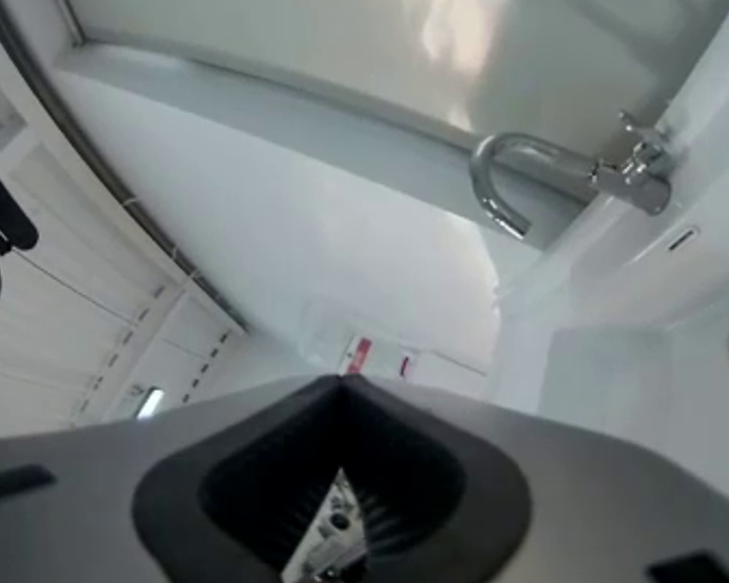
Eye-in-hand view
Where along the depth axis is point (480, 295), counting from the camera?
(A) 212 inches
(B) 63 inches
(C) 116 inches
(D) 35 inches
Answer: (D) 35 inches
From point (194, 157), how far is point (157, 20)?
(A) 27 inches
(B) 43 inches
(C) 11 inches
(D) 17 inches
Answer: (D) 17 inches
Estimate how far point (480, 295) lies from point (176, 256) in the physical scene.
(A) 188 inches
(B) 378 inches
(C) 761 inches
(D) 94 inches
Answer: (D) 94 inches
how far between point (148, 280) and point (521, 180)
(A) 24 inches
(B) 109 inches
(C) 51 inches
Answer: (B) 109 inches
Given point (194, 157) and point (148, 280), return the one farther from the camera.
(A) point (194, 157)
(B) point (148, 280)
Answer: (B) point (148, 280)
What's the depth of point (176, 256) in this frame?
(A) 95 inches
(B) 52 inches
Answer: (A) 95 inches
